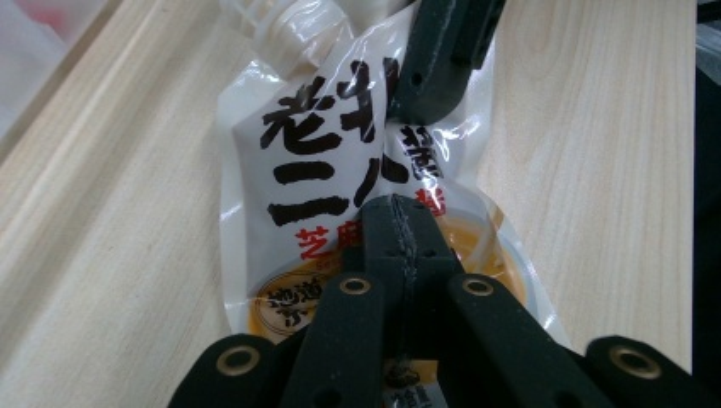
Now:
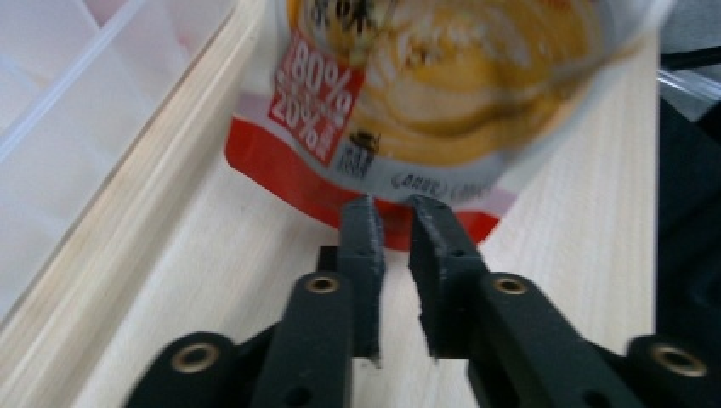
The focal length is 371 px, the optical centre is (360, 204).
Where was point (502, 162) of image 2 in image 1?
moved
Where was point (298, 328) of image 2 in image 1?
on the gripper
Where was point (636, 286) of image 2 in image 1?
[669, 321]
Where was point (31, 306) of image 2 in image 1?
out of view
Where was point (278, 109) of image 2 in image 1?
moved
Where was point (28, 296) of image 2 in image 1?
out of view
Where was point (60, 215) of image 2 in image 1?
out of view
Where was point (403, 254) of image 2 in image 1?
hidden
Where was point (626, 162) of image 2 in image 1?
[655, 155]
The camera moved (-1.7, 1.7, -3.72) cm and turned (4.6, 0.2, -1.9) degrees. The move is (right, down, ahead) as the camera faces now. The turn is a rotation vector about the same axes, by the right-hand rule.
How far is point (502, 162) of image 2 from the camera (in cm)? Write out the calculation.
Match in image 1: it moved, so can't triangulate
Estimated depth ≈ 11.9 cm
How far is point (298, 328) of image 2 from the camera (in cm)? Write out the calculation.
Match in image 1: it moves with the camera, so can't triangulate
Estimated depth ≈ 5.9 cm
